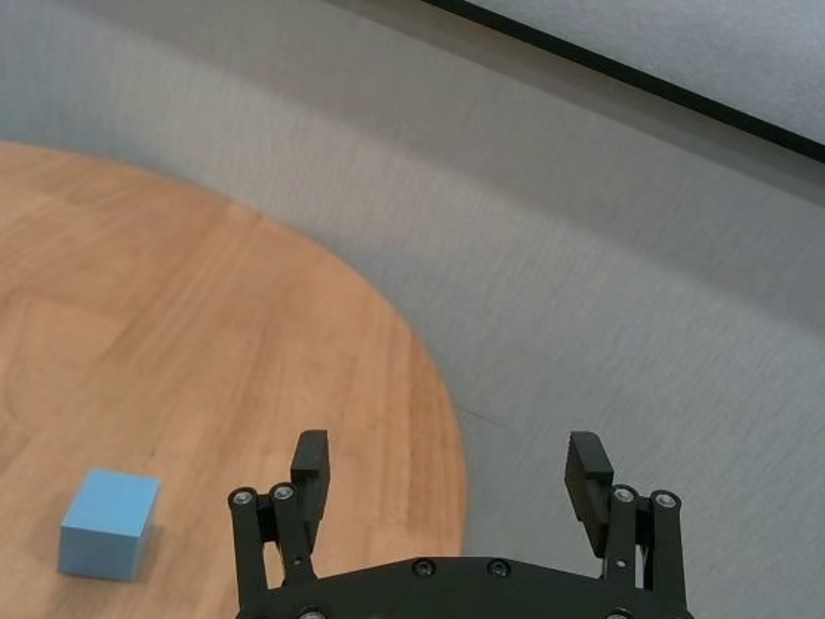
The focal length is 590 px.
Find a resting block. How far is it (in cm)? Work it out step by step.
Pixel: (105, 526)
Edge pixels: (93, 576), (118, 473)
Size in pixels = √((118 - 93)² + (576 - 473)²) = 106 px
True size ≈ 4.2 cm
Depth = focal length × true size / size in pixels = 590 × 4.2 / 106 = 23.4 cm
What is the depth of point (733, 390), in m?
0.541
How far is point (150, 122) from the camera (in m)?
0.589
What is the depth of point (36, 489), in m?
0.267
